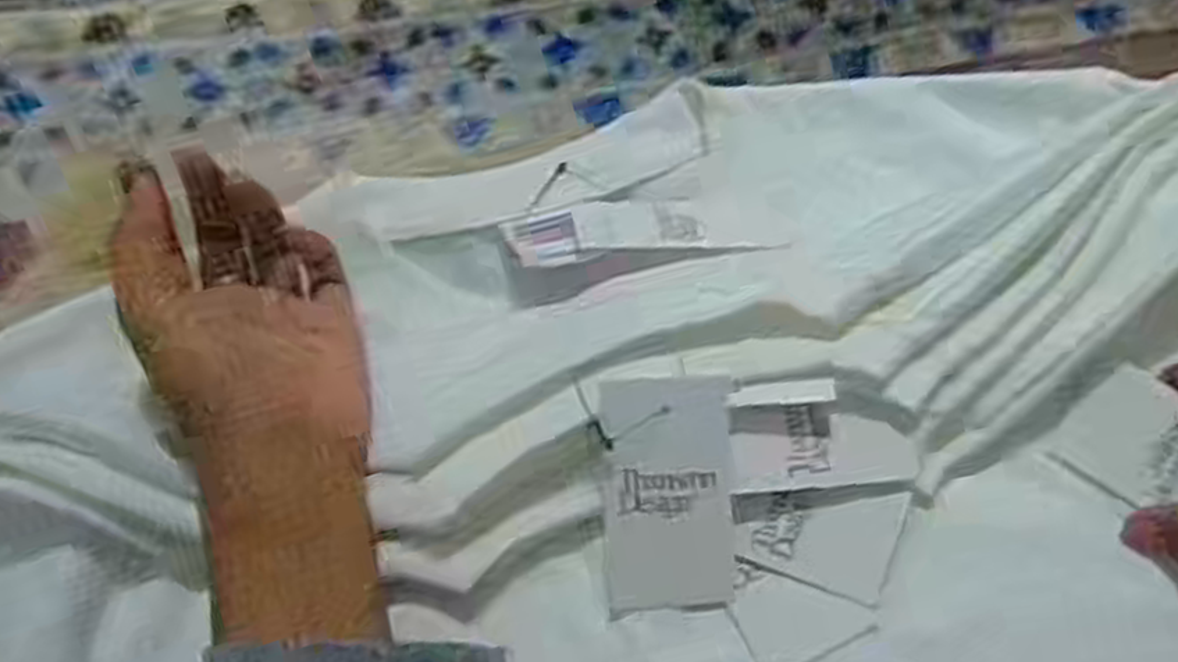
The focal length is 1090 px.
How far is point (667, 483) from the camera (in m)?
0.378
